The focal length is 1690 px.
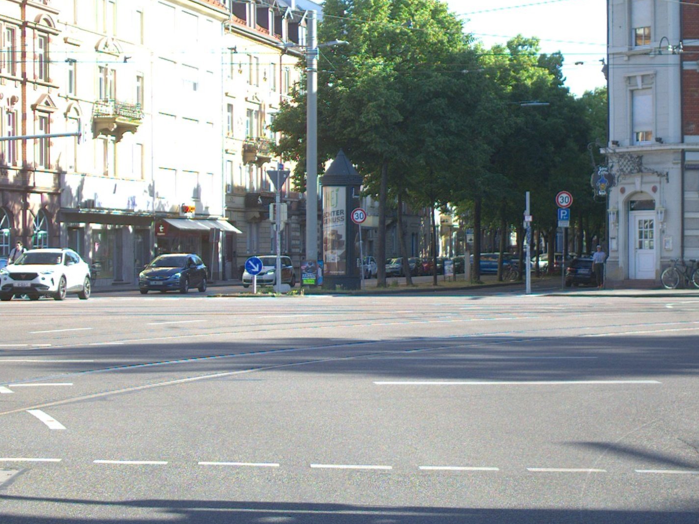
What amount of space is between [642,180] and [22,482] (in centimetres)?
5113

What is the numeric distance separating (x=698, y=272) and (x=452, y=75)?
50.3ft

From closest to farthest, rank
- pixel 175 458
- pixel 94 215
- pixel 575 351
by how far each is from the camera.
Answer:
pixel 175 458 < pixel 575 351 < pixel 94 215

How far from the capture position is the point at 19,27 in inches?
2814

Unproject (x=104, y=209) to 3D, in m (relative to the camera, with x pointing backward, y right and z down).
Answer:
(-77.05, -11.23, -2.38)

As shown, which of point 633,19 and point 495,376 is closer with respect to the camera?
point 495,376

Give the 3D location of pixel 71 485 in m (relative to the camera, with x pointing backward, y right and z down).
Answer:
(-9.84, -1.62, 1.30)

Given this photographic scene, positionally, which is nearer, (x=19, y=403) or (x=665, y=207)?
(x=19, y=403)

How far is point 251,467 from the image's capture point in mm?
10808

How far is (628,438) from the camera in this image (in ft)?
42.1

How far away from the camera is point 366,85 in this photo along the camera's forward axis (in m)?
67.4

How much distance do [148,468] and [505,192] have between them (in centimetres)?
6946

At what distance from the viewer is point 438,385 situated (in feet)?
55.1

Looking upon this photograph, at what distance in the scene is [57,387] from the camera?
16113 millimetres

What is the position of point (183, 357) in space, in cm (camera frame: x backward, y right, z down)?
(-2026, -200, 114)

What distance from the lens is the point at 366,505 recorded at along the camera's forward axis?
9.42 meters

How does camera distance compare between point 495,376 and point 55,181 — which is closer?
point 495,376

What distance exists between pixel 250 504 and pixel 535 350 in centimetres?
1273

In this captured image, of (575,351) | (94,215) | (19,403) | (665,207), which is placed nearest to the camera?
(19,403)

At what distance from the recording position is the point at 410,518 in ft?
29.6

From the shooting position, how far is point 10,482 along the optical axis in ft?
32.2

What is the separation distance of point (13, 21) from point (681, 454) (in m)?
62.3

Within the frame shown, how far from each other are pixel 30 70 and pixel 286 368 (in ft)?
185
